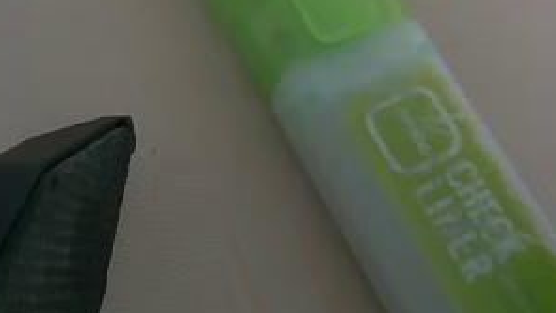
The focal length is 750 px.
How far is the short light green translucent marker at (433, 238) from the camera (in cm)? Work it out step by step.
Physical size ≈ 2.4 cm
Edge pixels: (370, 281), (519, 182)
Apparent size = √((519 - 370)² + (281 - 182)²) = 179 px
Distance = focal length · physical size / apparent size = 750 · 2.4 / 179 = 10.1 cm
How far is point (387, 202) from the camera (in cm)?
9.9
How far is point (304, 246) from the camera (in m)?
0.110
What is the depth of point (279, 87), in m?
0.108
